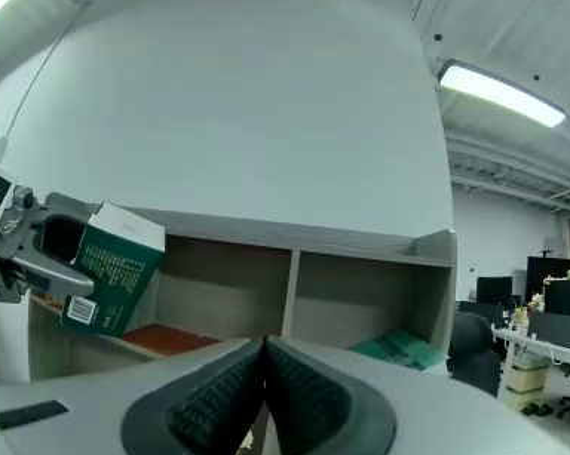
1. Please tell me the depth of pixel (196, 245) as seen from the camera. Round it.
19 in or so.
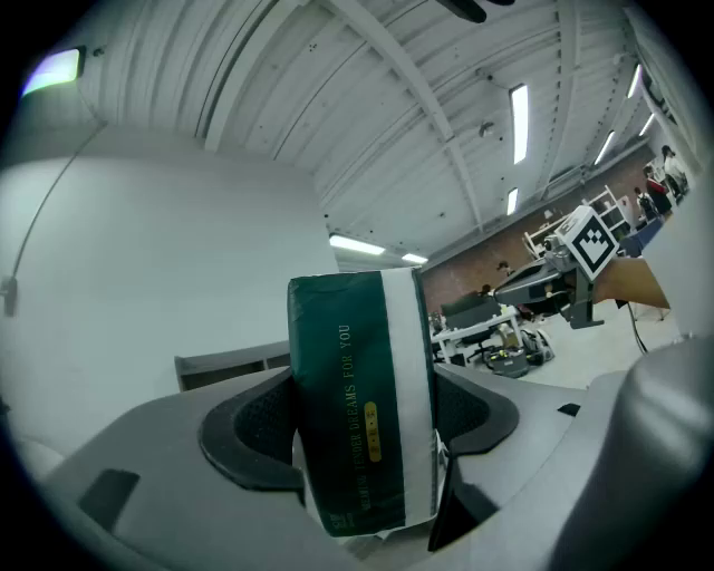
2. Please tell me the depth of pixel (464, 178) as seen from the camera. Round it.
77 in or so.
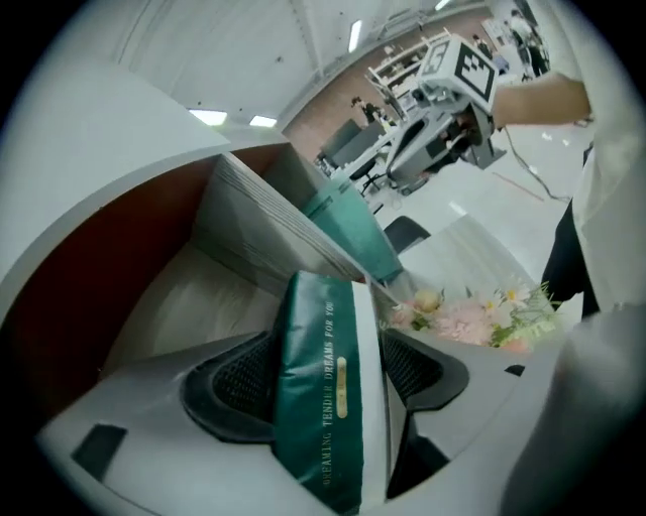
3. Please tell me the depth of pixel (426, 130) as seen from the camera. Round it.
5 in or so.
